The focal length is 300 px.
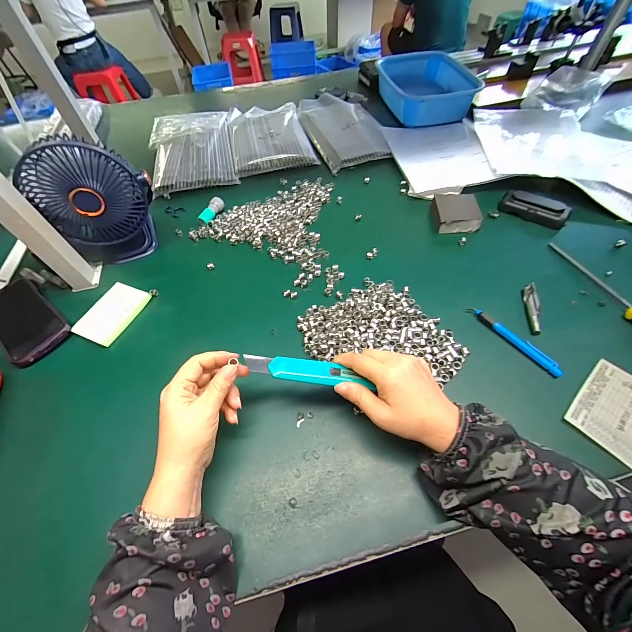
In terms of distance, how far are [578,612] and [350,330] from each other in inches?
12.64

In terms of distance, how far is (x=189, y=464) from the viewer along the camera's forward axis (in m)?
0.262

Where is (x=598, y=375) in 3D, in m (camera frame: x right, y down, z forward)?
(0.339, 0.071, 0.359)

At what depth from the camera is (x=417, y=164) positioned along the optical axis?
0.624 meters

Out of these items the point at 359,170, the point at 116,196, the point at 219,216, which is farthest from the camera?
the point at 359,170

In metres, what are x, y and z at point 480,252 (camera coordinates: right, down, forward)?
(0.276, -0.107, 0.503)

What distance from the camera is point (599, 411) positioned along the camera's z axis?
1.087 feet

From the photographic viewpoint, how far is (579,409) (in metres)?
0.334

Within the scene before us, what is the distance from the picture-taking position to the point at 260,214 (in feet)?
1.861

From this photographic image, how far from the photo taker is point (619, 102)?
2.949 feet

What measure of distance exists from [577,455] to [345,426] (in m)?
0.266

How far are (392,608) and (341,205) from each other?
0.729 metres

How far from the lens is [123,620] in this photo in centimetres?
21.1

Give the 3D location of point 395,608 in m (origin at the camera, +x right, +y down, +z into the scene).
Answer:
(0.137, 0.504, 0.517)

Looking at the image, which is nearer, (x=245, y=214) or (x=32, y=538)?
(x=32, y=538)

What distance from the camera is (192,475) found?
264mm

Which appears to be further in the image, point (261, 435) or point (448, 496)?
point (261, 435)

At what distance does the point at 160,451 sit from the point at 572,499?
344 mm

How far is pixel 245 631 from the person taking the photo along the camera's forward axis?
0.814m

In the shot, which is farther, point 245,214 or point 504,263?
point 245,214

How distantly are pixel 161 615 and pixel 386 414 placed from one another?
22.5 cm

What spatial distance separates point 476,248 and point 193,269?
1.573ft

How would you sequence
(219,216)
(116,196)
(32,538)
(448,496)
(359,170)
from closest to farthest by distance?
1. (448,496)
2. (32,538)
3. (116,196)
4. (219,216)
5. (359,170)
